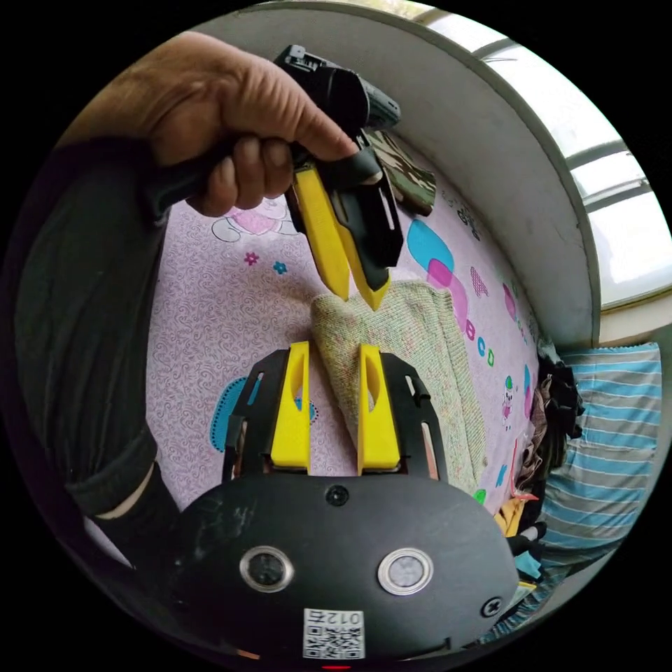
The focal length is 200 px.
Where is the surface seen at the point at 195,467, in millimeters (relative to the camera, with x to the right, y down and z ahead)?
(-180, 159, 178)

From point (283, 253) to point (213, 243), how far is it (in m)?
0.106

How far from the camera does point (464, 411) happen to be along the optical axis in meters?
0.361

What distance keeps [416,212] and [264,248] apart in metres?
0.397

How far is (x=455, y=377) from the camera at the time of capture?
0.360 metres

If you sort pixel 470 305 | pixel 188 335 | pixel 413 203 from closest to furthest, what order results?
pixel 188 335 < pixel 413 203 < pixel 470 305

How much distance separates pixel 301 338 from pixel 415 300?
0.212m

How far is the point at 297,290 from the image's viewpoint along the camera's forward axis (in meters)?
0.273

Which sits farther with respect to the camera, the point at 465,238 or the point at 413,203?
the point at 465,238

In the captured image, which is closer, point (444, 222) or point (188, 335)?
point (188, 335)

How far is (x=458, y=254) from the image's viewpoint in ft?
1.655

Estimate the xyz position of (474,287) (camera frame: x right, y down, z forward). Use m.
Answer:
(0.426, -0.172, 0.514)

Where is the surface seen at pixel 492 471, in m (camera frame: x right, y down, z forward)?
(0.547, 0.457, 0.471)

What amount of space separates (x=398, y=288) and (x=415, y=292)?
3.9 centimetres

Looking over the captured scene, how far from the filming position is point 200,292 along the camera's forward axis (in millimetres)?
216

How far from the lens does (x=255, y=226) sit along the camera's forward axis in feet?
0.844

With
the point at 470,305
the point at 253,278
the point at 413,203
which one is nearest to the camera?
the point at 253,278

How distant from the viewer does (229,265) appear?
0.236 metres

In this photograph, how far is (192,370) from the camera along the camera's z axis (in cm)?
20.1

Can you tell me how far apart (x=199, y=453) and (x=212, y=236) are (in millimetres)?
296

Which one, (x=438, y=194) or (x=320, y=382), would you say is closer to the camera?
(x=320, y=382)

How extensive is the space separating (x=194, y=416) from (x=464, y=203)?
1143 mm

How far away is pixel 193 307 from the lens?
0.210 metres
